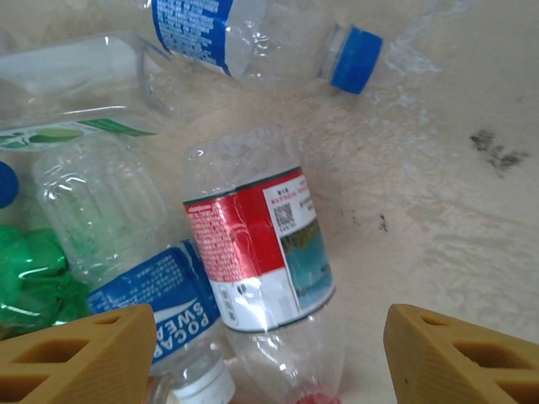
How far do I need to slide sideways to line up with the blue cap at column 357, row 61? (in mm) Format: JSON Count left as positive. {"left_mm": -42}
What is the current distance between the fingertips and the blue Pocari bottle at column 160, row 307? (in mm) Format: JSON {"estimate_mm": 88}
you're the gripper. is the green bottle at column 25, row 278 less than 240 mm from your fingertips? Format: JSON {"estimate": true}
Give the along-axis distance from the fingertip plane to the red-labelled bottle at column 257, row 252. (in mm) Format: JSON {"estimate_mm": 49}
